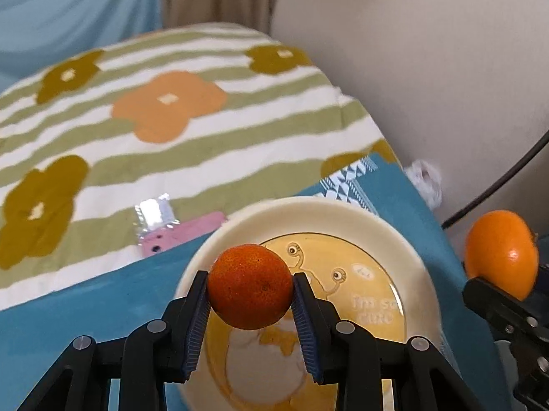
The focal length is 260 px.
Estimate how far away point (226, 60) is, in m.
0.69
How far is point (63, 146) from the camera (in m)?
0.47
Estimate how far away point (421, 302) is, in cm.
16.4
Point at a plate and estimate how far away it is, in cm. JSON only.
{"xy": [252, 393], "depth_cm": 14.3}
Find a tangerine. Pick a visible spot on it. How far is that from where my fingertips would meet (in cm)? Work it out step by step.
Where the fingertips would meet: at (251, 280), depth ≈ 13.1 cm
Tangerine: at (249, 282), depth ≈ 9.6 cm
Ahead = object depth - fingertip depth = 9.6 - 13.1 = -3.5 cm
Right of the fingertips ≈ 0.0 cm
Down from the fingertips ≈ -0.8 cm
Distance = √(ahead² + right² + down²) = √((-3.5)² + 0.0² + (-0.8)²) = 3.6 cm
